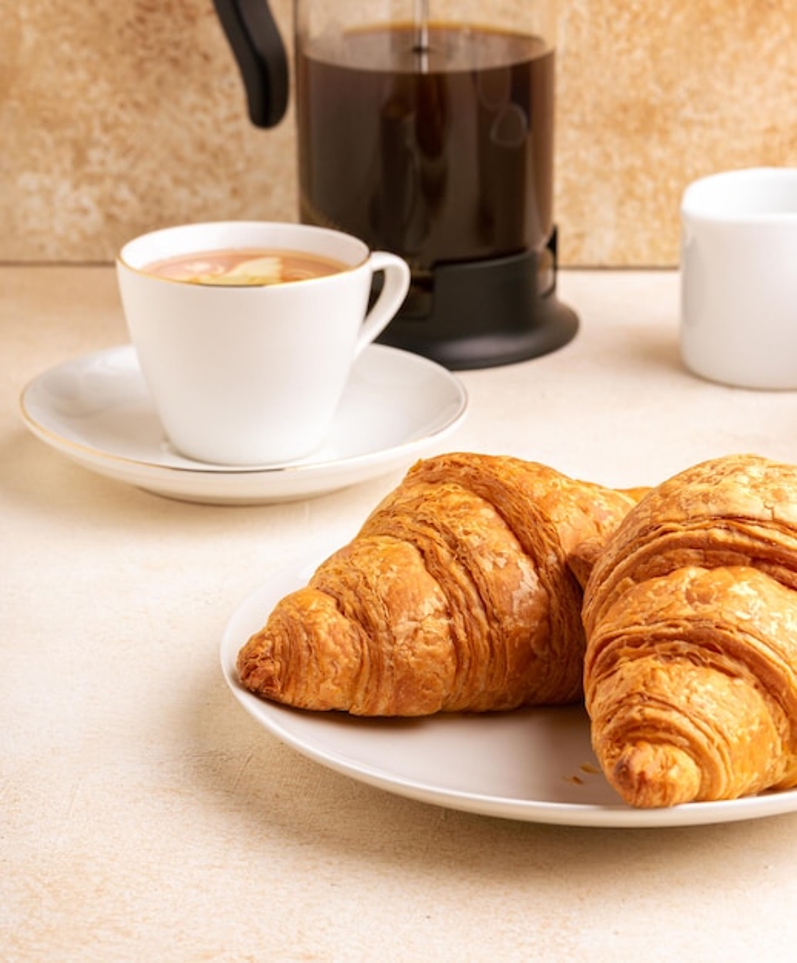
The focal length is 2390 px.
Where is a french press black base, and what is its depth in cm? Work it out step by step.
Pixel: (485, 313)
Endpoints: (382, 333), (559, 300)
Apparent span = sqrt((559 - 382)^2 + (333 - 300)^2) = 180 px
True span: about 7.1 cm
Depth = focal length * true span / apparent span = 2390 * 7.1 / 180 = 94.3 cm
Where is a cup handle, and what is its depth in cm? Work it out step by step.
Pixel: (383, 297)
Endpoints: (356, 356), (396, 256)
Apparent span = sqrt((396 - 356)^2 + (356 - 256)^2) = 108 px
True span: about 3.9 cm
Depth = focal length * true span / apparent span = 2390 * 3.9 / 108 = 86.3 cm
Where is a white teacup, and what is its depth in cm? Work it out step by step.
Pixel: (253, 336)
Endpoints: (142, 369), (406, 289)
Apparent span = sqrt((406 - 142)^2 + (369 - 289)^2) = 276 px
True span: about 9.3 cm
Depth = focal length * true span / apparent span = 2390 * 9.3 / 276 = 80.5 cm
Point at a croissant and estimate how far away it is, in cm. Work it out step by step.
Pixel: (443, 596)
Endpoints: (253, 691), (634, 503)
Apparent span = sqrt((634 - 253)^2 + (691 - 503)^2) = 425 px
True span: about 11.6 cm
Depth = focal length * true span / apparent span = 2390 * 11.6 / 425 = 65.2 cm
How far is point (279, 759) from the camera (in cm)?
66.3
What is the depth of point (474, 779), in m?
0.625
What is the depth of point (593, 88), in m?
1.051
